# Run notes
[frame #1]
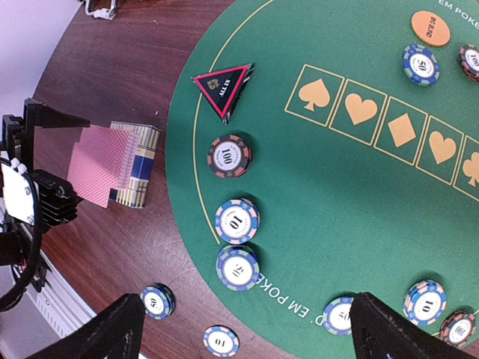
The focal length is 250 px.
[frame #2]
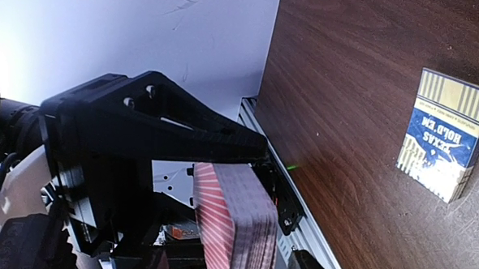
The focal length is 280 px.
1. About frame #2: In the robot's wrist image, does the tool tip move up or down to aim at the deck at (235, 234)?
up
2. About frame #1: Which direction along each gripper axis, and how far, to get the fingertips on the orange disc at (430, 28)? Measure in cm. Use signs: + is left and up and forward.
[-20.4, +16.0, +18.0]
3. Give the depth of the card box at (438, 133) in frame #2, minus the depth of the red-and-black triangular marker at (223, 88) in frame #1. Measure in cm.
-7.5
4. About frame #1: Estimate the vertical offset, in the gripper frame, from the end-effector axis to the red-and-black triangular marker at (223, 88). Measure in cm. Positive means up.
+7.1
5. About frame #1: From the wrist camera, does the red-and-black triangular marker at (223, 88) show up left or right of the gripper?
left
